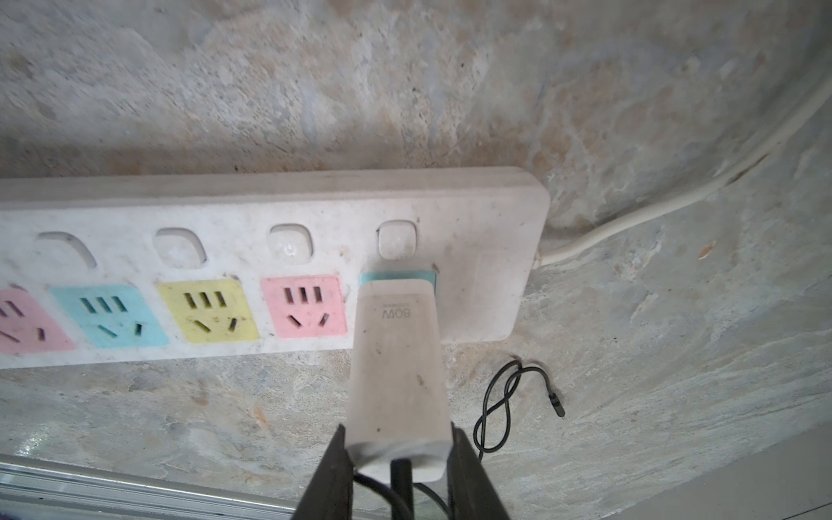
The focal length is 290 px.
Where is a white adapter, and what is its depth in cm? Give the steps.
Location: (397, 405)
Opposite edges: (394, 279), (399, 458)
Size in pixels = sqrt((399 - 394)**2 + (458 - 279)**2) = 179 px
Real size ~ 5.7 cm
Distance from the camera = focal length * real size / size in pixels = 290 * 5.7 / 179 = 9.2 cm
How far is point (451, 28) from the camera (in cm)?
10.8
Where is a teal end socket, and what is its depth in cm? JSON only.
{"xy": [400, 275], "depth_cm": 12.4}
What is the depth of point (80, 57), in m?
0.10
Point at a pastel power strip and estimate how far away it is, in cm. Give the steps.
Location: (166, 266)
Opposite edges: (272, 173), (276, 351)
Size in pixels = sqrt((276 - 272)**2 + (351 - 173)**2) = 178 px
Real size ~ 7.7 cm
Distance from the camera = focal length * real size / size in pixels = 290 * 7.7 / 178 = 12.5 cm
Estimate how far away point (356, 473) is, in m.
0.09
